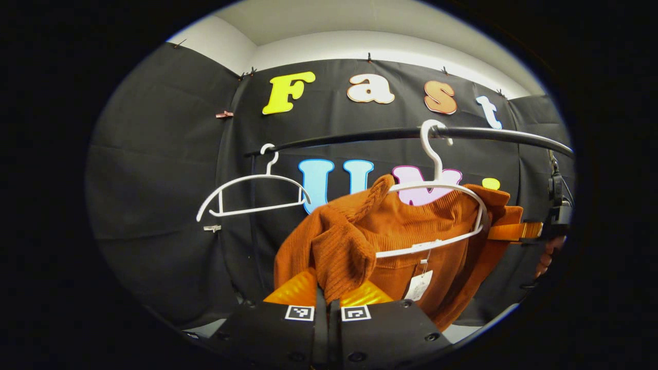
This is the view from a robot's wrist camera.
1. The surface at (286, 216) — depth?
Somewhere near 76.6 centimeters.
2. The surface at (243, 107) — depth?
Somewhere near 84.8 centimeters.
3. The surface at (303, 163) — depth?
Somewhere near 74.9 centimeters.
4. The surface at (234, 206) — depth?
Somewhere near 84.6 centimeters.
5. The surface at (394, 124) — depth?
Somewhere near 68.0 centimeters.
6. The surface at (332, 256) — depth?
Somewhere near 11.7 centimeters.
